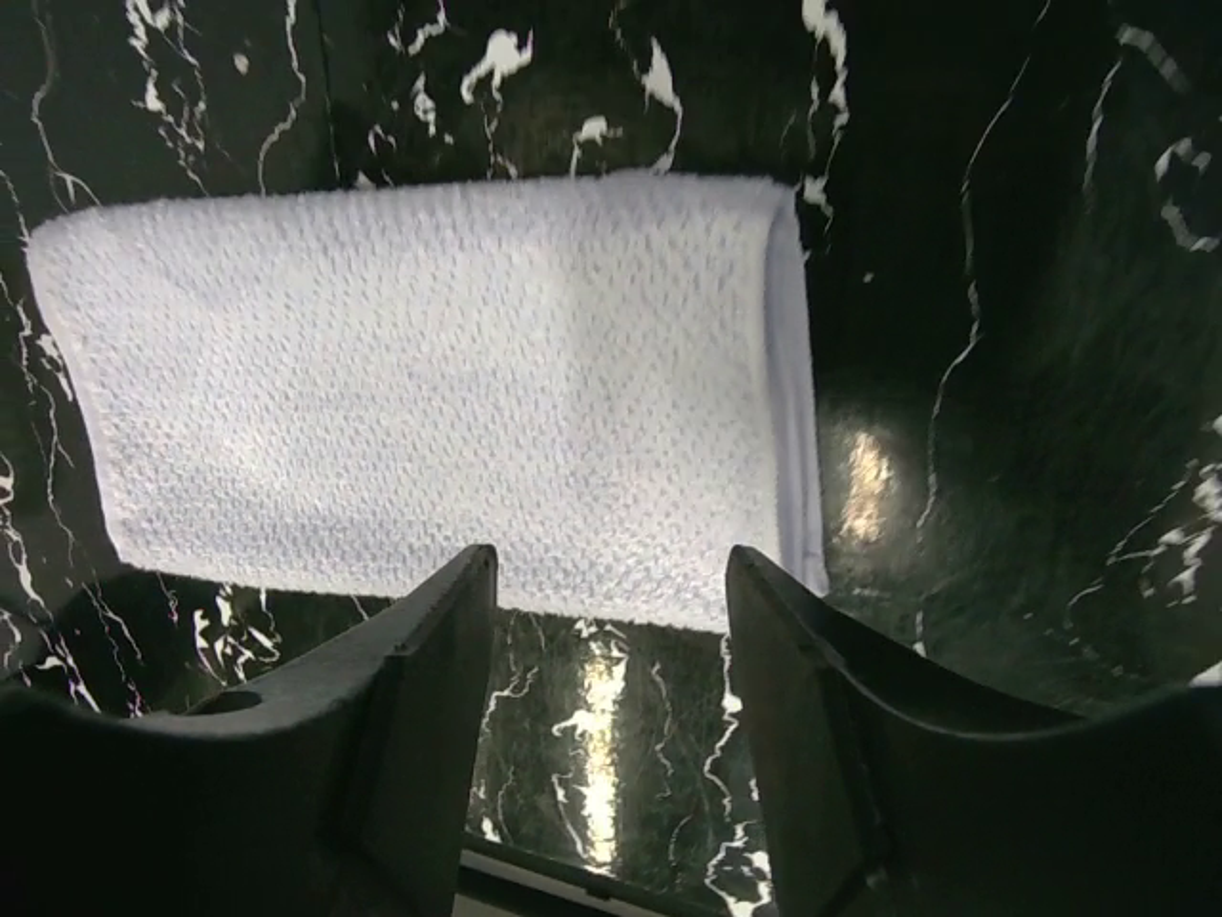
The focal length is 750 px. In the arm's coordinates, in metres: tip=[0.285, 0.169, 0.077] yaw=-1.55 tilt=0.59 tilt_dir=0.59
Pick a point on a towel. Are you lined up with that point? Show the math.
Towel: at (340, 386)
Where the gripper would land: (681, 469)
Offset right in the picture ~ -0.107 m
Offset up in the picture ~ 0.013 m
Picture right, in the arm's axes = (cos(yaw), sin(yaw)) = (cos(-1.55), sin(-1.55)) = (0.021, -1.000)
Picture up, in the arm's axes = (-sin(yaw), cos(yaw)) = (1.000, 0.021)
Move = offset right * picture right + offset up * picture up = -0.107 * (0.021, -1.000) + 0.013 * (1.000, 0.021) = (0.011, 0.107) m
Target = tip + move = (0.285, 0.169) + (0.011, 0.107) = (0.296, 0.276) m
Length of the move = sqrt(0.011**2 + 0.107**2) = 0.108 m
Lined up (within 0.02 m)? 0.108 >= 0.02, so no
